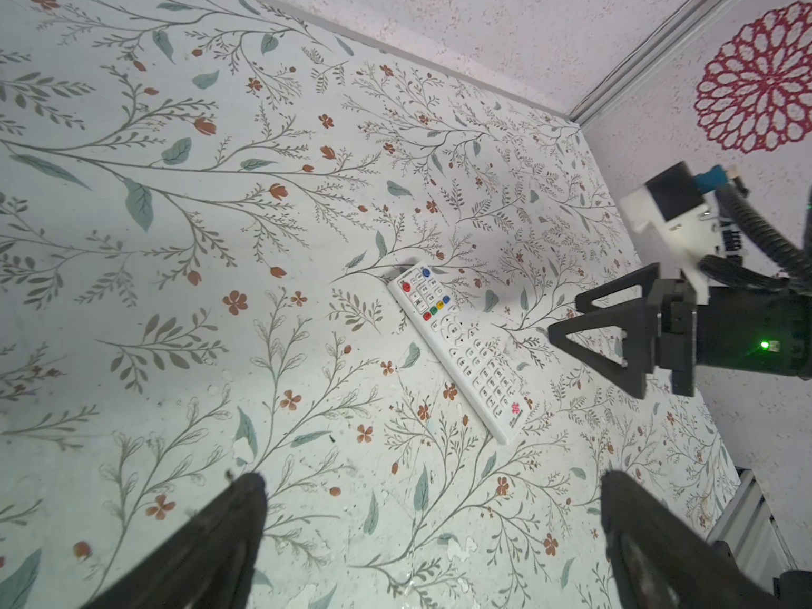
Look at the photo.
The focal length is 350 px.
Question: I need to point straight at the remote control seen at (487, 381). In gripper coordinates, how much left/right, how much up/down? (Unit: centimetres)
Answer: 5.0 right; 14.0 down

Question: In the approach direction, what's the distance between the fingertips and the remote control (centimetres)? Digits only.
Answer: 20.6

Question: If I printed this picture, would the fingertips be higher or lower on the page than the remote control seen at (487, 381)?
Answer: lower

